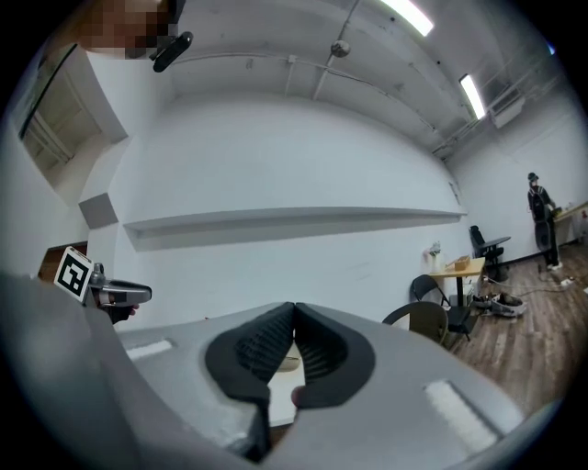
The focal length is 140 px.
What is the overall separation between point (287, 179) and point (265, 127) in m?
0.60

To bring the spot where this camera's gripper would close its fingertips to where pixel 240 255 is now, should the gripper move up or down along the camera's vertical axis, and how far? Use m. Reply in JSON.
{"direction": "down", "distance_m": 0.089}

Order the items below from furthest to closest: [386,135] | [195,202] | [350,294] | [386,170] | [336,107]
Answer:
[386,135] > [336,107] > [386,170] > [350,294] > [195,202]

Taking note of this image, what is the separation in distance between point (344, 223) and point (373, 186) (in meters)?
0.44

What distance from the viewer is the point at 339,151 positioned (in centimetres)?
113.2

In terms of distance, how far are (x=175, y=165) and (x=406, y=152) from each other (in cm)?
281.7

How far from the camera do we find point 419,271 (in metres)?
1.22

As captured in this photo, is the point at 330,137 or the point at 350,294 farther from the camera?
the point at 330,137

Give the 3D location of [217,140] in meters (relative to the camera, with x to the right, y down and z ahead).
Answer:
(-0.595, -0.706, 0.860)

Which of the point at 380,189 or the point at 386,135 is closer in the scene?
the point at 380,189

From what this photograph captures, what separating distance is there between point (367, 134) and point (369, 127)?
30.7 cm

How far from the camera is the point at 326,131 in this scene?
119.3 centimetres

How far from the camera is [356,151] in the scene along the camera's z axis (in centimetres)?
121.2

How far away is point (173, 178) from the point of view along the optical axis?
0.70 meters

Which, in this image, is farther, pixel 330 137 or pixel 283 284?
pixel 330 137

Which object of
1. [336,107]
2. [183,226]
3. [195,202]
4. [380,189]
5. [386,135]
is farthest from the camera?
[386,135]

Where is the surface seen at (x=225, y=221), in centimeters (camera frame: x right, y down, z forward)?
(-46.7, -7.8, 86.9)

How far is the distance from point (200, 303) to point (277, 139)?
130.4 centimetres

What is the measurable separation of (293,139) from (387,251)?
1.29 meters

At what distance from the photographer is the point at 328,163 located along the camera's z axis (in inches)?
40.96

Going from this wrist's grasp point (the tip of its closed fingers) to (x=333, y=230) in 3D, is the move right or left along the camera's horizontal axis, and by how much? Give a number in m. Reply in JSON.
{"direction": "right", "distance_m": 0.308}

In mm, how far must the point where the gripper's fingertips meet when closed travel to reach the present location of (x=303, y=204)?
798

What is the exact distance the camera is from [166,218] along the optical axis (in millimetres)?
648

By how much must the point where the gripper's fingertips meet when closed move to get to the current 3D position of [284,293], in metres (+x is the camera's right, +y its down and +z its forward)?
(-0.063, 0.331, 0.737)

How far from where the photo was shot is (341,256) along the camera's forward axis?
101.5 cm

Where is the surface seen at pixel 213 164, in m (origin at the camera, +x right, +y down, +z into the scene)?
(-0.548, -0.461, 0.797)

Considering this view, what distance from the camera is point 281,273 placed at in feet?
2.87
